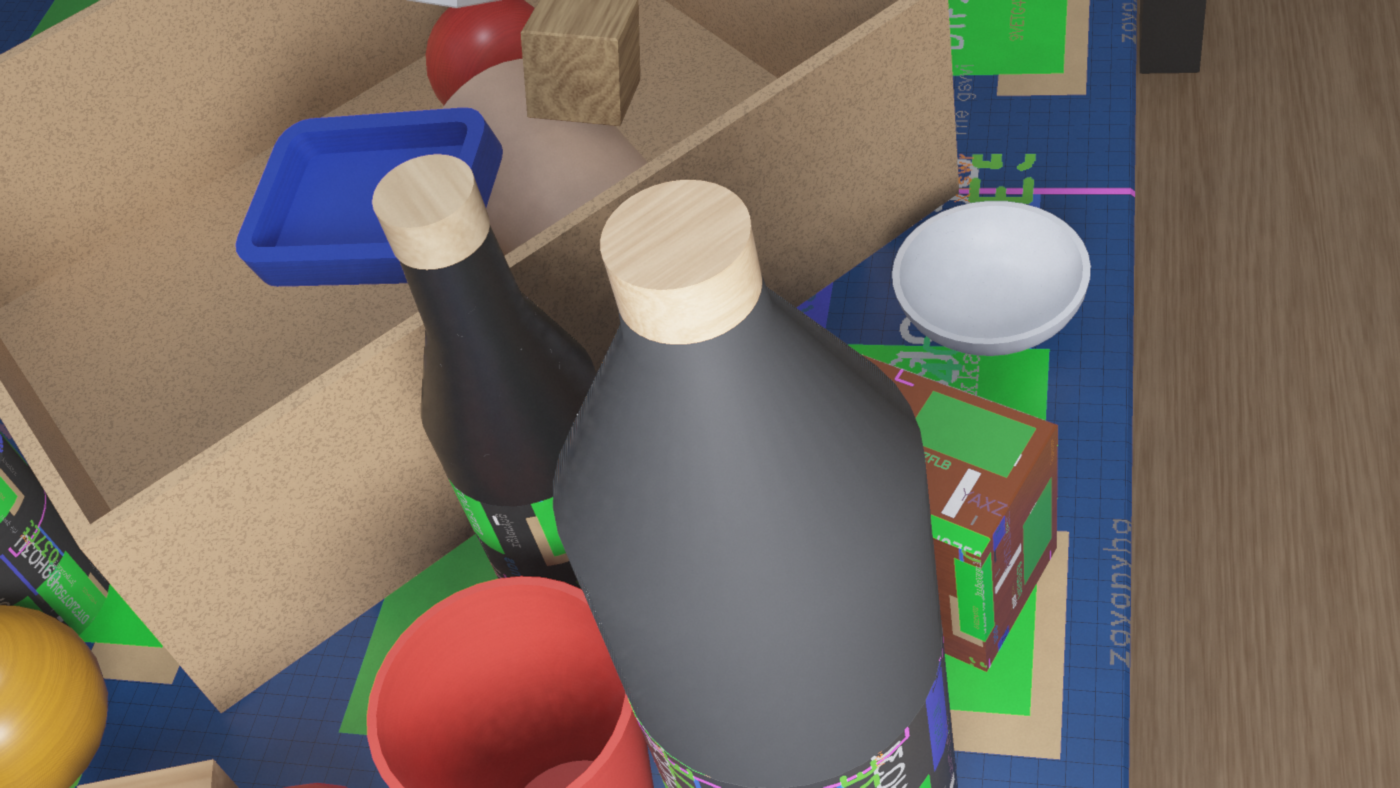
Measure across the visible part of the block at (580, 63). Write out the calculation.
True span ≈ 5.2 cm
Edge pixels: (523, 63), (639, 63)
Span in pixels = 639 - 523 = 116 px
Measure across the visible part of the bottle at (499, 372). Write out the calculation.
True span ≈ 5.5 cm
Edge pixels: (421, 391), (587, 353)
Span in pixels = sqrt((587 - 421)^2 + (391 - 353)^2) = 170 px
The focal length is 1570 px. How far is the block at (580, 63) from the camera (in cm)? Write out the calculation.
Distance from the camera = focal length * true span / span in pixels = 1570 * 5.2 / 116 = 70.4 cm
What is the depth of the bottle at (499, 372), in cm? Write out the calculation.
Distance from the camera = focal length * true span / span in pixels = 1570 * 5.5 / 170 = 50.8 cm
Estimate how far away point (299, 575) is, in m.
0.609
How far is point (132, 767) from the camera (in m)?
0.617
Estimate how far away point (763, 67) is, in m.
0.815
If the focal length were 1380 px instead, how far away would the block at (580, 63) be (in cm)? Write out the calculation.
Distance from the camera = focal length * true span / span in pixels = 1380 * 5.2 / 116 = 61.9 cm
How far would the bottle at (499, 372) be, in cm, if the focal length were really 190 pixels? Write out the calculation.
Distance from the camera = focal length * true span / span in pixels = 190 * 5.5 / 170 = 6.1 cm
